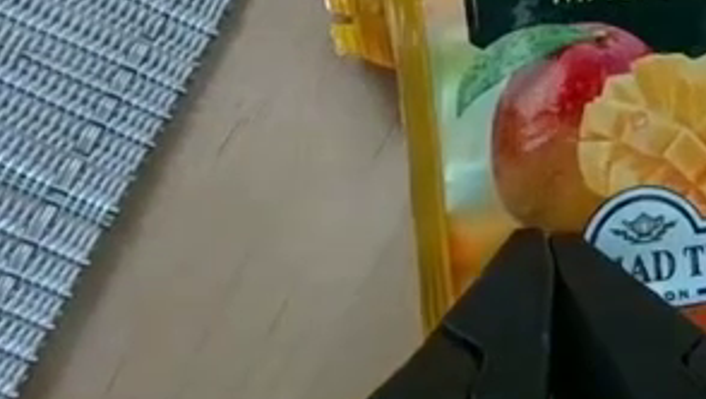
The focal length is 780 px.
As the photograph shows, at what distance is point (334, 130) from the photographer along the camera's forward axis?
0.270 feet

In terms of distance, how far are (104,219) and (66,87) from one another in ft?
0.044

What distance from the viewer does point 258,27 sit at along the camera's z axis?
83 mm

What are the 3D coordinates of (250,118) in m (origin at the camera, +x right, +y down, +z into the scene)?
(-0.010, -0.008, 0.082)

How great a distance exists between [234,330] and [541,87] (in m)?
0.041

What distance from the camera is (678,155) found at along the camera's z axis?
84 mm

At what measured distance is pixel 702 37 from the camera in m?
0.084

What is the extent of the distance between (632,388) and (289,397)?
0.034 metres

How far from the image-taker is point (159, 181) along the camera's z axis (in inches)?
3.22

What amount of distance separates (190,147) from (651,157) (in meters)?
0.050

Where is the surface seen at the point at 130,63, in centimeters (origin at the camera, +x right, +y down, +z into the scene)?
(-2.2, -1.4, 8.2)

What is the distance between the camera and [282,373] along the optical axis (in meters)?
0.081

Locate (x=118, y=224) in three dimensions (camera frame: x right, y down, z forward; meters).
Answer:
(-0.022, 0.002, 0.082)

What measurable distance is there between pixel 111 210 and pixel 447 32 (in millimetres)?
39

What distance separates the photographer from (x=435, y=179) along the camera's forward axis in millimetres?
83

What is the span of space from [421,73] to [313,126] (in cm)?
1.3

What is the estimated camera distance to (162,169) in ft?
0.269

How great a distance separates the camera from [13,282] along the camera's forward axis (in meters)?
0.081
